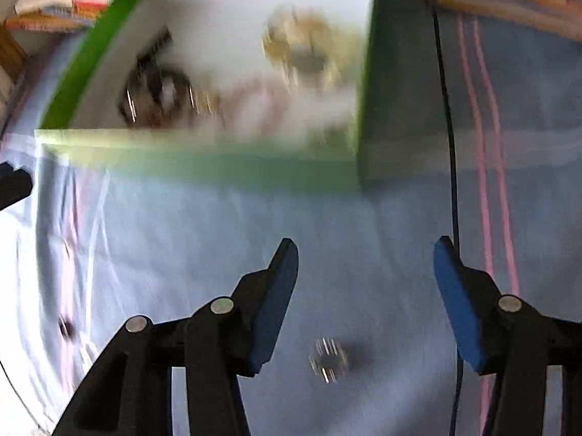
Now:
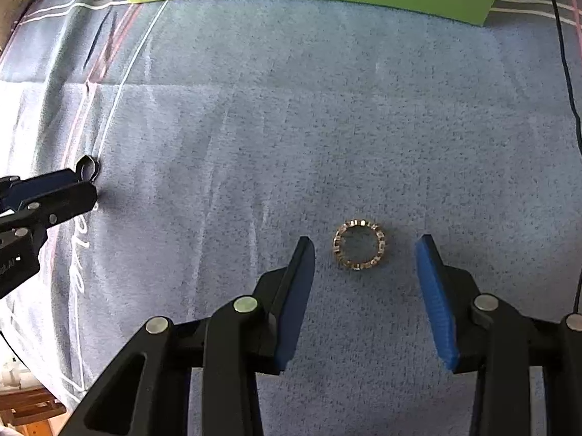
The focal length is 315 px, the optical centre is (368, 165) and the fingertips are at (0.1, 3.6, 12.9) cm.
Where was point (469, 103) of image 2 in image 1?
[343, 291]
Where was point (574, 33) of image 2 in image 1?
[476, 174]
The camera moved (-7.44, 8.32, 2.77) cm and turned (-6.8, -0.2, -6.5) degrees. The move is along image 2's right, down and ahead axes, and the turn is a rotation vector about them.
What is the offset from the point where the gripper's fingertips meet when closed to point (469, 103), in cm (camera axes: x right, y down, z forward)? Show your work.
Match in image 1: (343, 291)
Lens distortion: too large to triangulate
Estimated depth ≈ 15.6 cm
Right of the camera ≈ 5.3 cm
Down from the camera ≈ -3.2 cm
From the fingertips = (right, down, depth) − fingertips = (5.3, -3.2, 15.6) − (0.1, 3.6, 12.9) = (5.2, -6.8, 2.7) cm
Between the fingers? no
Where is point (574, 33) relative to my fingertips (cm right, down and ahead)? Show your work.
Match in image 1: (476, 174)
Lens distortion: too large to triangulate
Estimated depth ≈ 17.3 cm
Right of the camera ≈ 14.6 cm
Down from the camera ≈ -9.4 cm
From the fingertips = (right, down, depth) − fingertips = (14.6, -9.4, 17.3) − (0.1, 3.6, 12.9) = (14.5, -13.0, 4.4) cm
Between the fingers? no
